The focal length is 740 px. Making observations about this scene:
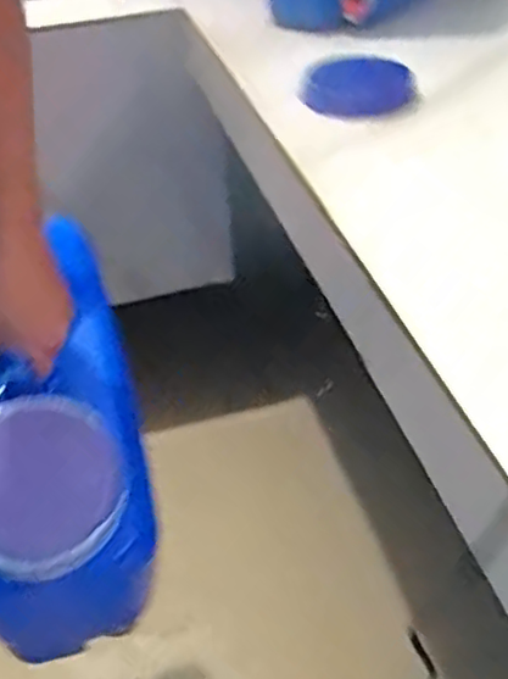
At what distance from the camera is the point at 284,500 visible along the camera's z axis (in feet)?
5.276

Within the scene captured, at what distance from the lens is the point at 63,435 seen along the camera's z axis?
1.696ft

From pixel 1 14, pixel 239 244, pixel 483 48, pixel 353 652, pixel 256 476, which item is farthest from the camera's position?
pixel 256 476

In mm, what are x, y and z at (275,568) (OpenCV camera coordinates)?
(46, 492, 1587)

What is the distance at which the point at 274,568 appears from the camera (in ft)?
5.208

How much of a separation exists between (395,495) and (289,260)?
1.556ft

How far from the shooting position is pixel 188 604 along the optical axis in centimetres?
161.0

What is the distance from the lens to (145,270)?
1432 mm

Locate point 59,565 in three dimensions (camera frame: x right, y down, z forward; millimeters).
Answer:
(-127, 147, 479)

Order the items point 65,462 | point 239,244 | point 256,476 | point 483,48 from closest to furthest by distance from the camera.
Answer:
1. point 65,462
2. point 483,48
3. point 239,244
4. point 256,476

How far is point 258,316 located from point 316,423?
0.275 meters

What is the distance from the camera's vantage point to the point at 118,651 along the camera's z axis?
1.577 metres

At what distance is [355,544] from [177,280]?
0.655 metres

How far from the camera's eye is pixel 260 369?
60.73 inches

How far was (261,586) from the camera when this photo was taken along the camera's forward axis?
1585 millimetres

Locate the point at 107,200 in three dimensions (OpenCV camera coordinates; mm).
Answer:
(-275, -259, 1396)

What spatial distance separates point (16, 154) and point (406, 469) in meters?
1.017

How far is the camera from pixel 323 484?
158.1 centimetres

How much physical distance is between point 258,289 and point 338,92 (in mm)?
571

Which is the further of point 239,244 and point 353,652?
point 353,652

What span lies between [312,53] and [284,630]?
3.722 ft

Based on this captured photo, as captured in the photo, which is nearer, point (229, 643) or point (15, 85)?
point (15, 85)

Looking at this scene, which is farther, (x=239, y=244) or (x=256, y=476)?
(x=256, y=476)
